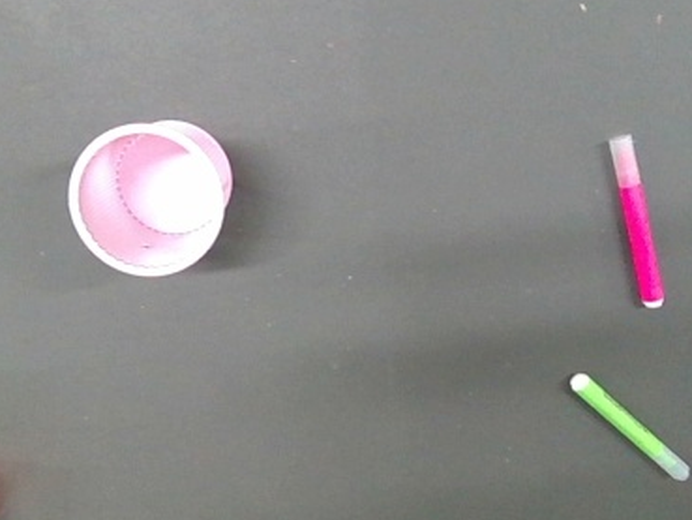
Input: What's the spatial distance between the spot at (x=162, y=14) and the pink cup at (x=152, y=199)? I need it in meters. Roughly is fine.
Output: 0.13
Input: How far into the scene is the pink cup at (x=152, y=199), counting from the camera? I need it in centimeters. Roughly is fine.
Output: 52
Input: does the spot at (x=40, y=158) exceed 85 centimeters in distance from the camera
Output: No
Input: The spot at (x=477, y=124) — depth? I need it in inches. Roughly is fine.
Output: 21
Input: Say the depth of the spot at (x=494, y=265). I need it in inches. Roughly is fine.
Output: 22
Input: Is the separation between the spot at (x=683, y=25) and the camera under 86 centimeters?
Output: Yes
